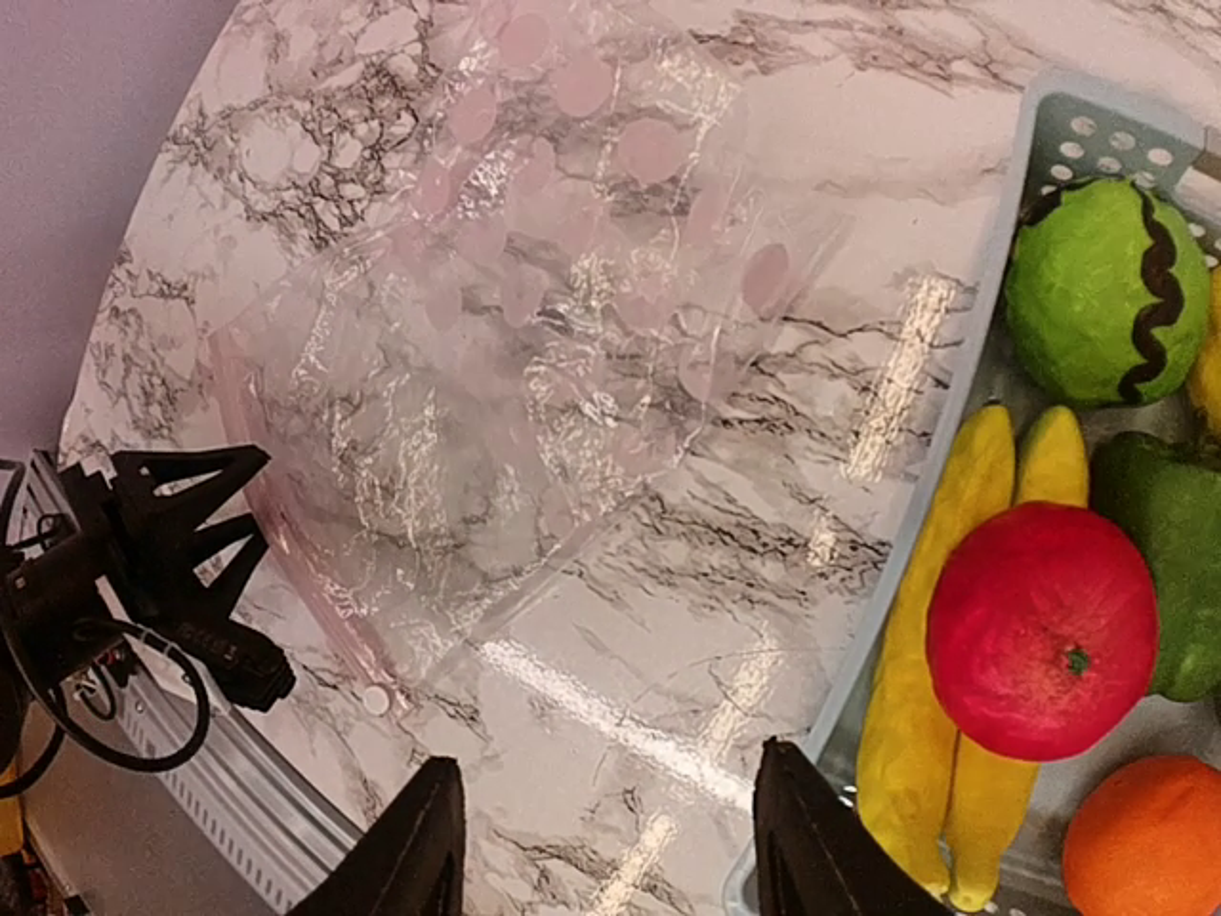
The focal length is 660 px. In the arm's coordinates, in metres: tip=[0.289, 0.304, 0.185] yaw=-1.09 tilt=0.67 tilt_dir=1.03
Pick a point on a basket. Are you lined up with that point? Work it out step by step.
Basket: at (1082, 128)
Where the gripper would land if it went straight down: (765, 620)
Gap right in the image ≈ 0.132 m
Gap up in the image ≈ 0.161 m
Image right, in the arm's axes = (cos(yaw), sin(yaw)) = (cos(-1.09), sin(-1.09)) = (0.462, -0.887)
Image up, in the arm's axes = (-sin(yaw), cos(yaw)) = (0.887, 0.462)
Move = gap right × image right + gap up × image up = 0.132 × (0.462, -0.887) + 0.161 × (0.887, 0.462) = (0.204, -0.043) m
Goal = tip + move = (0.289, 0.304) + (0.204, -0.043) = (0.493, 0.261) m
Length of the move = √(0.204² + (-0.043)²) = 0.208 m
Lined up (within 0.02 m)? 0.208 ≥ 0.02, so no
